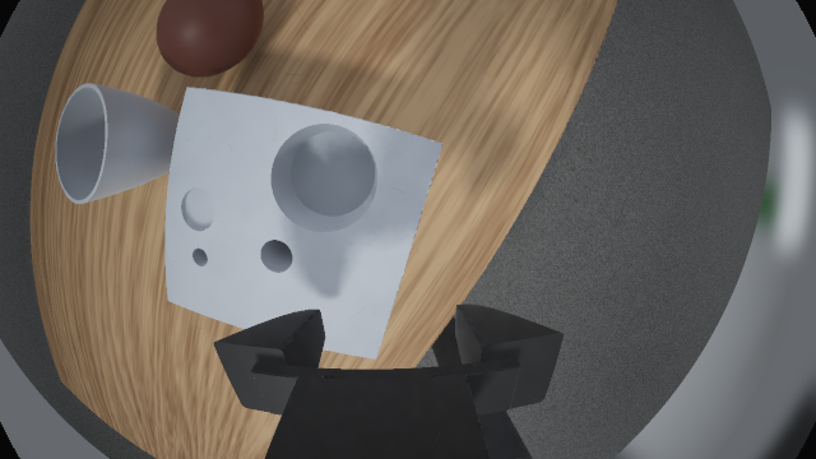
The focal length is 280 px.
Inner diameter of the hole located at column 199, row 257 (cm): 1.1 cm
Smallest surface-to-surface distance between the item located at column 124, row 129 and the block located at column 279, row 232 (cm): 1.7 cm
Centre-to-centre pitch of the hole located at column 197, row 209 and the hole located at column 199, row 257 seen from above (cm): 2.8 cm
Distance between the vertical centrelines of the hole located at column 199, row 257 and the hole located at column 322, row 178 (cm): 8.8 cm
